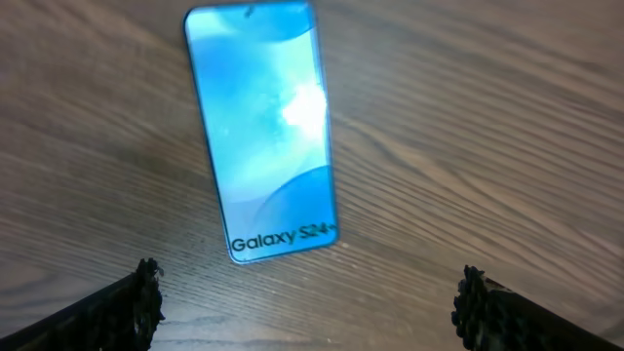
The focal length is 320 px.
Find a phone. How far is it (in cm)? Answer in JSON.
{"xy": [252, 42], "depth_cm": 18.4}
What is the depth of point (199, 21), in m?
0.178
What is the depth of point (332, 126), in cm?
21.3
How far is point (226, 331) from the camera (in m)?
0.230
